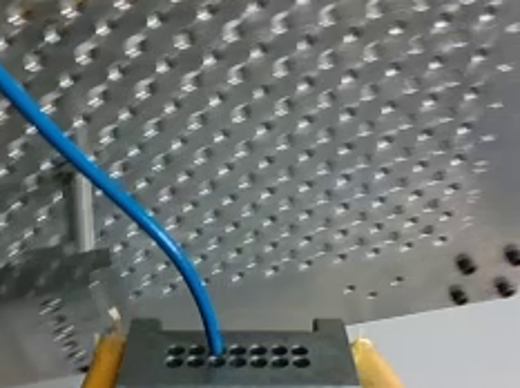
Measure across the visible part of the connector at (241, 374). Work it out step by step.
True size ≈ 4.1 cm
Opposite edges: (117, 374), (358, 374)
Size in pixels = 358 - 117 = 241 px
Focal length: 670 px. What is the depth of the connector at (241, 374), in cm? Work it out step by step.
Distance = focal length × true size / size in pixels = 670 × 4.1 / 241 = 11.4 cm
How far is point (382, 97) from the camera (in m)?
0.31
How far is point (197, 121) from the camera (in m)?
0.30
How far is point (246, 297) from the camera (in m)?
0.40
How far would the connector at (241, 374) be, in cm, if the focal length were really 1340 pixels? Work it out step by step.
Distance = focal length × true size / size in pixels = 1340 × 4.1 / 241 = 22.8 cm
